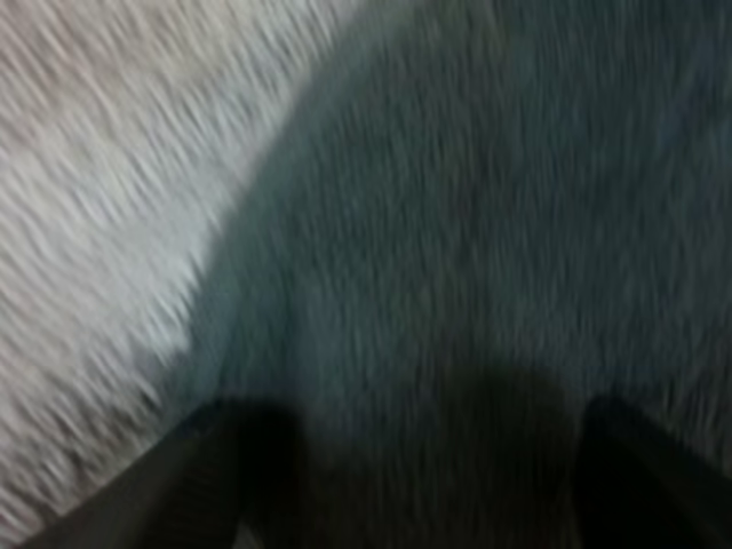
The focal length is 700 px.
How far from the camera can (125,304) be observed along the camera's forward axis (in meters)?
0.115

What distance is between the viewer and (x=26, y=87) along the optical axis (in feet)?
0.352

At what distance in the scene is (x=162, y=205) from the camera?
118mm

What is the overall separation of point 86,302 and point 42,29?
0.043 metres

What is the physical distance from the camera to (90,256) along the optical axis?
0.113 meters

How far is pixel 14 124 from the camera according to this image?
0.106 meters

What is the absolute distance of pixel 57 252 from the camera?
109 mm

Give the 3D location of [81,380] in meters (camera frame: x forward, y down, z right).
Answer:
(0.112, 0.015, -0.048)

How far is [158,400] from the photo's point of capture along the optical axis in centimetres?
11.7

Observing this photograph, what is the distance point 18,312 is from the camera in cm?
10.6

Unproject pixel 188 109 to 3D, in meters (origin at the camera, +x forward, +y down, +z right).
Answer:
(0.120, -0.030, -0.033)

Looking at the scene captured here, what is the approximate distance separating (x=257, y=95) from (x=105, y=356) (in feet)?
0.173

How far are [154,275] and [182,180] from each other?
0.017 metres

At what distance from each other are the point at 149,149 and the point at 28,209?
0.021 meters

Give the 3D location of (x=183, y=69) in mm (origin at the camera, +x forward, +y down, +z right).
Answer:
(120, -37, -34)

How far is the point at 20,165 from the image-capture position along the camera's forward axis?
0.349 feet
